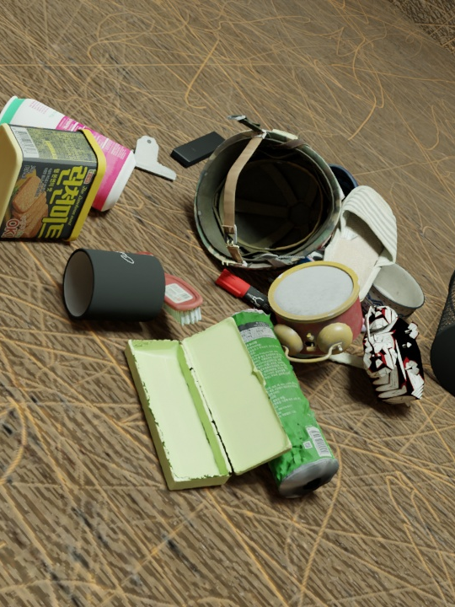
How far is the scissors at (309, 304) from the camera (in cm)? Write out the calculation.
Opposite edges: (268, 302), (361, 302)
Real size across the view ≈ 13.4 cm
Size in the image = 361 − 268 = 93 px
Focal length ≈ 770 px
Distance from the camera = focal length × real size / size in the image = 770 × 13.4 / 93 = 110.9 cm
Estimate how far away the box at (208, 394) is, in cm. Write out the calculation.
Opposite edges: (167, 339), (213, 486)
Real size across the view ≈ 16.6 cm
Size in the image = √((213 − 167)² + (486 − 339)²) = 154 px
Distance from the camera = focal length × real size / size in the image = 770 × 16.6 / 154 = 83.0 cm
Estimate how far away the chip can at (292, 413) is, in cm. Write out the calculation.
Opposite edges: (247, 310), (313, 491)
Real size across the view ≈ 22.0 cm
Size in the image = √((313 − 247)² + (491 − 310)²) = 193 px
Distance from the camera = focal length × real size / size in the image = 770 × 22.0 / 193 = 87.8 cm
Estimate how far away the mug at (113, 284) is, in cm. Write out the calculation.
Opposite edges: (62, 284), (164, 284)
Real size across the view ≈ 11.6 cm
Size in the image = 164 − 62 = 102 px
Distance from the camera = focal length × real size / size in the image = 770 × 11.6 / 102 = 87.6 cm
